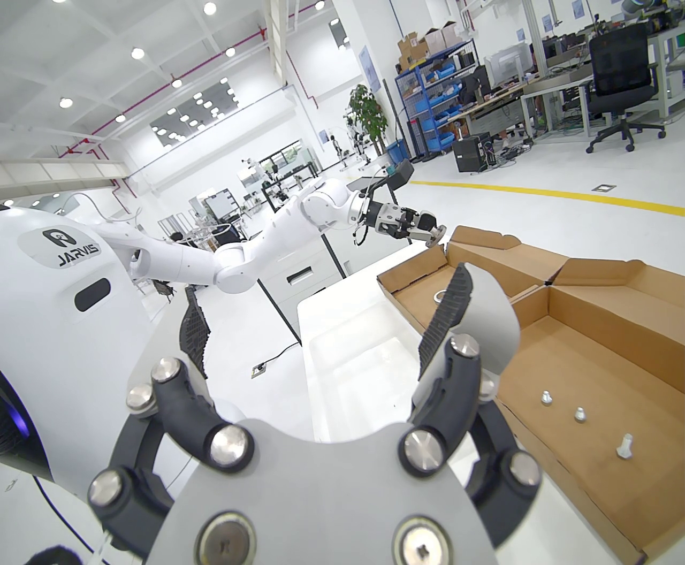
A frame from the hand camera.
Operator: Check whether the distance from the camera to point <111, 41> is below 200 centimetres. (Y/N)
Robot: N
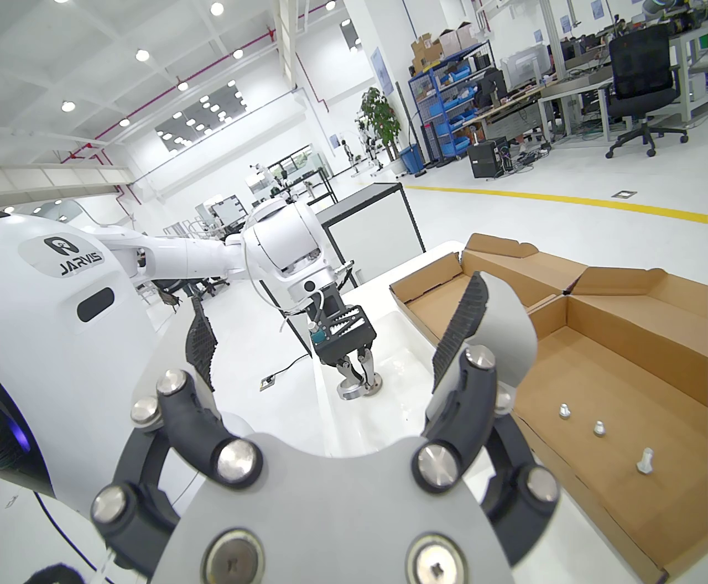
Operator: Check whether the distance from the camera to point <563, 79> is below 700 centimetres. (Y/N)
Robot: Y
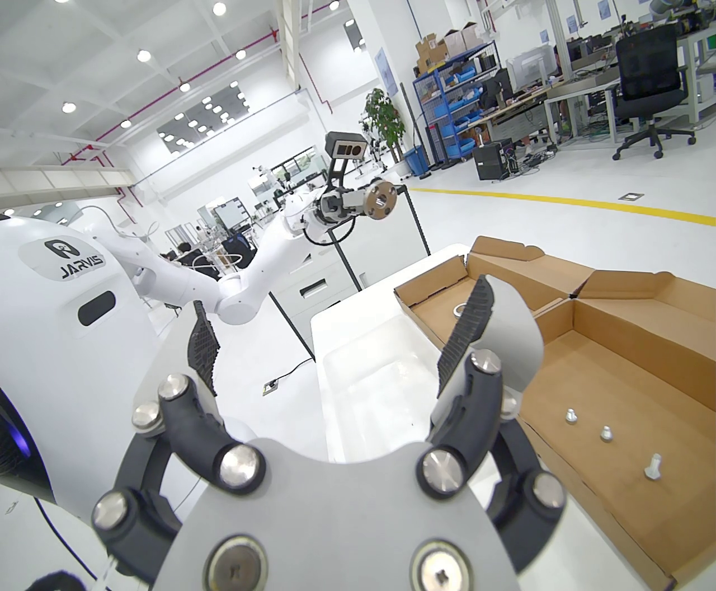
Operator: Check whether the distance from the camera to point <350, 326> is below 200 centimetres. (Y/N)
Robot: Y
